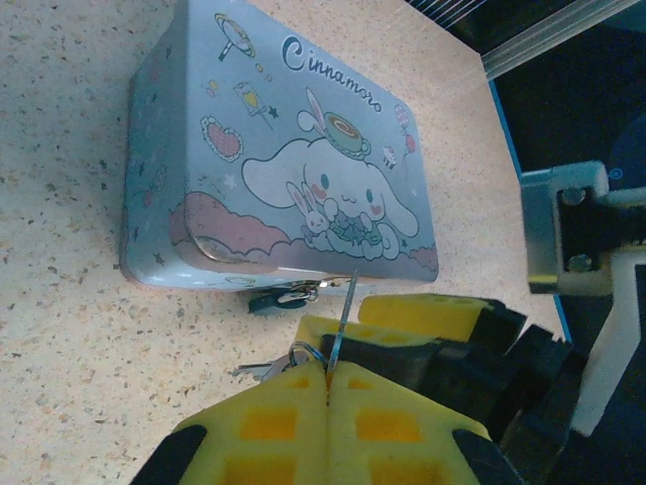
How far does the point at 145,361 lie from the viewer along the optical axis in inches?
7.34

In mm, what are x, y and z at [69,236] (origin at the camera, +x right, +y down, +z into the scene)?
(-116, -2, 177)

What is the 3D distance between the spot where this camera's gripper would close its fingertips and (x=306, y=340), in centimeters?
5.8

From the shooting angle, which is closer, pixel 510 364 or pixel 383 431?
pixel 383 431

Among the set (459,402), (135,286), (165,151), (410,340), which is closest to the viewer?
(459,402)

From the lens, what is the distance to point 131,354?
0.600 feet

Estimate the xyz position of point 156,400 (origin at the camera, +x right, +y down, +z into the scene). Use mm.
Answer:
(-79, 75, 186)

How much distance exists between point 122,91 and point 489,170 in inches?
20.56

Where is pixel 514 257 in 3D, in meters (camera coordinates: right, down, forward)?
(0.280, 0.022, 0.572)

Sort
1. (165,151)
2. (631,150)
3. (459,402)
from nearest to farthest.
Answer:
(459,402), (165,151), (631,150)

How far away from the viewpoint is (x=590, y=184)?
0.110m

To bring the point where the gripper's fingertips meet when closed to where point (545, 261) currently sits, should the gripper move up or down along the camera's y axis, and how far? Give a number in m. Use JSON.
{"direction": "up", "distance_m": 0.028}

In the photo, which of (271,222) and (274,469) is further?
(271,222)

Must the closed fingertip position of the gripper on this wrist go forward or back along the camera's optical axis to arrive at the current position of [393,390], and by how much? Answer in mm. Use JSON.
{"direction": "back", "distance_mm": 17}

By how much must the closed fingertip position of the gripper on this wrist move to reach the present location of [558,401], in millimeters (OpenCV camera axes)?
(65, 10, 16)

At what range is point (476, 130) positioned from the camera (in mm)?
595

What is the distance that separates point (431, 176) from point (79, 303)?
375 millimetres

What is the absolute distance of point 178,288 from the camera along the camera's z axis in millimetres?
201

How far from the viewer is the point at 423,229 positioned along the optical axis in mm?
252

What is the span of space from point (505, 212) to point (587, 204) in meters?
0.524

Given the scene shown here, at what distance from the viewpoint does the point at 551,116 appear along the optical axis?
70.5 cm

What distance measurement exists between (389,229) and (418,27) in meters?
0.436

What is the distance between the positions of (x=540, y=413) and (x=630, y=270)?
0.150ft

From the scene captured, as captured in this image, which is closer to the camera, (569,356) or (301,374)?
(301,374)

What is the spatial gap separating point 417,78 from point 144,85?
38.4cm

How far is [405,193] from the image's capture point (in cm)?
24.6

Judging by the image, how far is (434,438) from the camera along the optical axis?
0.200 feet
